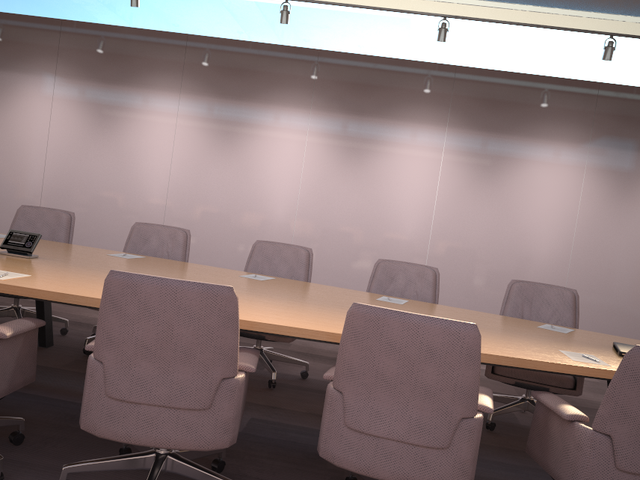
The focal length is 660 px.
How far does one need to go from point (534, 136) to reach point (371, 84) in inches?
75.1

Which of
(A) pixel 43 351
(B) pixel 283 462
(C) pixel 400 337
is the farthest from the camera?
(A) pixel 43 351

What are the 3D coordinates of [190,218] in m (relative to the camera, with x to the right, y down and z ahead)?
(-1.53, -0.25, 7.81)

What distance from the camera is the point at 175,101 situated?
7785mm

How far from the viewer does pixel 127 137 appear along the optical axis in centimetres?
786

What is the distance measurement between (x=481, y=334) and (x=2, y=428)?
7.85 ft

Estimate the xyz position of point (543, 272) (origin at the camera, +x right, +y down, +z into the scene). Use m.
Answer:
(2.49, 0.36, 7.40)

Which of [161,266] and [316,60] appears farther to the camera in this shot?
[316,60]

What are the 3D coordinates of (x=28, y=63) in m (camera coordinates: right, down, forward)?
(-3.51, -2.11, 7.96)

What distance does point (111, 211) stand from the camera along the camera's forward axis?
7916 millimetres

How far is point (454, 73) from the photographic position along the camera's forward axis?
7.43m

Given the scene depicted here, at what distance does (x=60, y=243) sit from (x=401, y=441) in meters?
3.26

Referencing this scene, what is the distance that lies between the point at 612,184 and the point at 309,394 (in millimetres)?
4618

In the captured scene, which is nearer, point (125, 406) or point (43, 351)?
point (125, 406)

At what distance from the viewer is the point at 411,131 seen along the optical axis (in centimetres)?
750

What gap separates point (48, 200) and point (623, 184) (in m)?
6.63

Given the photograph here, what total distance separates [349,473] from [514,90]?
549cm

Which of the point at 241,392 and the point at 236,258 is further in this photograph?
the point at 236,258

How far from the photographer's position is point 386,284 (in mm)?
4863

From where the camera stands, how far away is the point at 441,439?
7.77 ft

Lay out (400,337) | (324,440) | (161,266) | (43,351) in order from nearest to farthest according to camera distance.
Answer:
(400,337) → (324,440) → (161,266) → (43,351)

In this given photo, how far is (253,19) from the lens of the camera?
7980mm

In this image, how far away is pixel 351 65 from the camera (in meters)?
7.55
